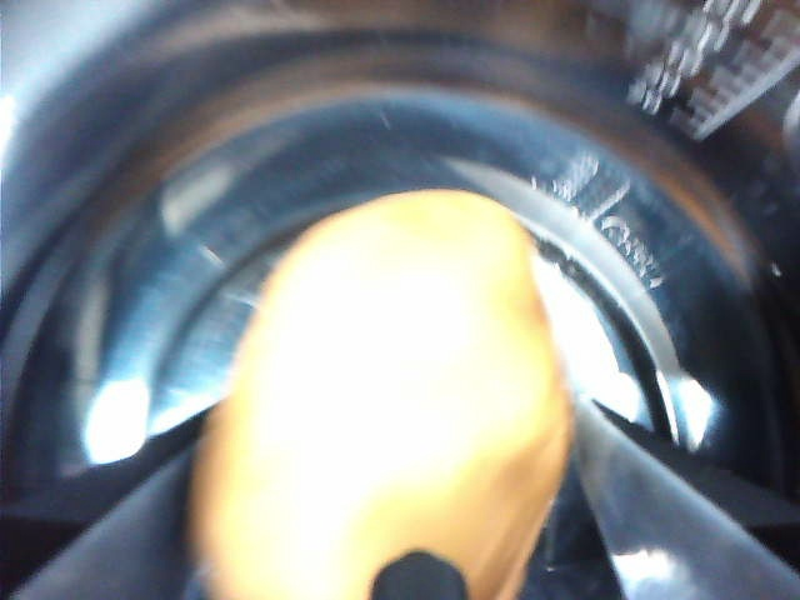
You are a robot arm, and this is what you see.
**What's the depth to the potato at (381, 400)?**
3.2 inches

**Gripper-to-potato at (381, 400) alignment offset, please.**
left 0.2 inches / up 1.1 inches

